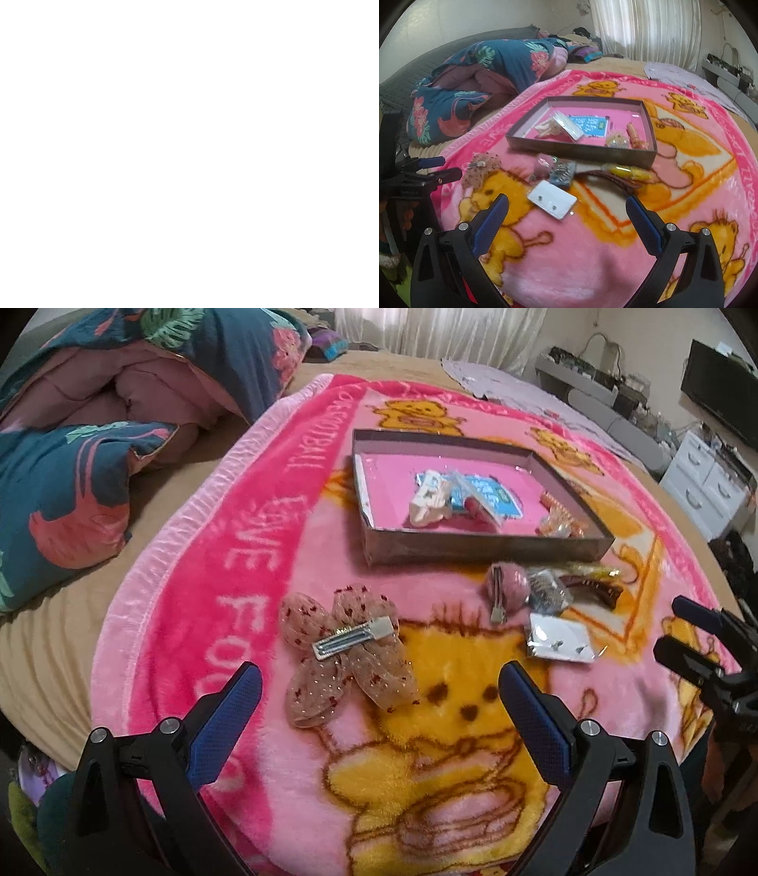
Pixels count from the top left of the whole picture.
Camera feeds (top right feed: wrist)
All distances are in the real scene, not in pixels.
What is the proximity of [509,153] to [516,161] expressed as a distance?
4.2 cm

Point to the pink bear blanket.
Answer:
(687,151)

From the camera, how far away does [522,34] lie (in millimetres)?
1347

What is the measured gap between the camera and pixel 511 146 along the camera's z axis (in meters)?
0.313

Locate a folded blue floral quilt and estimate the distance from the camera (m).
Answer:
(478, 78), 0.521 m

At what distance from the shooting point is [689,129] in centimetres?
29.7

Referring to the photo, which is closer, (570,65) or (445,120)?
(445,120)

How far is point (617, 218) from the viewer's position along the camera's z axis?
17.4 centimetres

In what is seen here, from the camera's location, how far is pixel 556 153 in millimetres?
275

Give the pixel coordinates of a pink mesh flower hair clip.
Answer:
[481,169]

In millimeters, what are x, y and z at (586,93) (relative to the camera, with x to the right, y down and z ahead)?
(73, -231, 510)

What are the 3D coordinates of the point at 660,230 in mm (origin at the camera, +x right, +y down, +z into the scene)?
(55, 44, 64)

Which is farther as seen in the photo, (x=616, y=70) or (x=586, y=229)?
(x=616, y=70)

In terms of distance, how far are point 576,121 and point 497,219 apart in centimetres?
31.3

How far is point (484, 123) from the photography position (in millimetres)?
436

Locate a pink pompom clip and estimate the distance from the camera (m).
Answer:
[542,165], 0.231 m

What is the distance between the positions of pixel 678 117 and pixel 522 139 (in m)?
0.451

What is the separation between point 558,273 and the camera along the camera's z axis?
0.133 meters

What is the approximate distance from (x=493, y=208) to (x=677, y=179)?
0.278 metres

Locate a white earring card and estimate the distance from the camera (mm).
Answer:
(552, 200), 194 mm

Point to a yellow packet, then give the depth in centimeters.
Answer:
[628, 172], 19.9 centimeters

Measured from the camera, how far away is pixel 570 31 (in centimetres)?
192.1

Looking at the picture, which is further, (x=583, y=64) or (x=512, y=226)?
(x=583, y=64)
